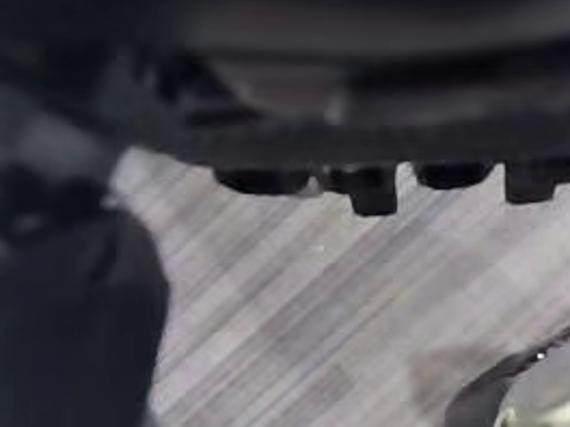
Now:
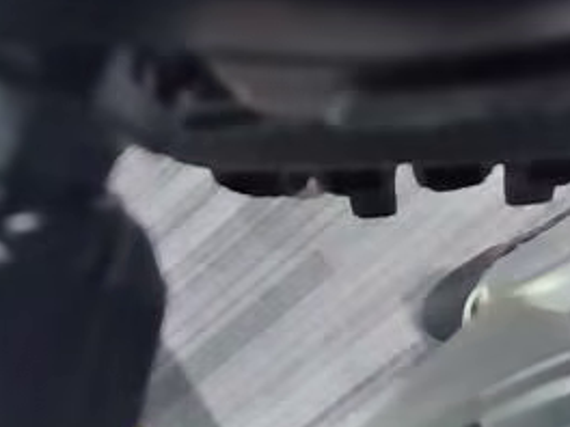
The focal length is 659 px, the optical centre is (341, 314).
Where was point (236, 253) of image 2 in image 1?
[254, 370]
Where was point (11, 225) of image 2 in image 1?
on the gripper
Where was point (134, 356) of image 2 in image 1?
on the gripper
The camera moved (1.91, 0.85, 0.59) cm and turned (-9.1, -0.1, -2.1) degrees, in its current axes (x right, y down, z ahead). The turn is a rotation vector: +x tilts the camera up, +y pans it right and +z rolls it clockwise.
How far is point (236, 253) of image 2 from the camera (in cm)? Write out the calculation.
Match in image 1: (254, 370)
Lens distortion: small
Without the rotation = (254, 370) rotated by (9.1, 0.1, 2.1) degrees = (255, 262)
Parallax in x = 255 - 236 = 19 px
Pixels from centre = 255 - 341 = -86 px
Depth = (focal length · move right - pixels from centre · move ahead) / parallax = (659 · 1.91 - (-86) · 0.59) / 19 = (1258.69 - (-50.74)) / 19 = 1309.43 / 19 = 68.9 cm
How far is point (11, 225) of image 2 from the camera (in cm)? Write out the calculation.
Match in image 1: it moves with the camera, so can't triangulate
Depth by eye ≈ 4.7 cm
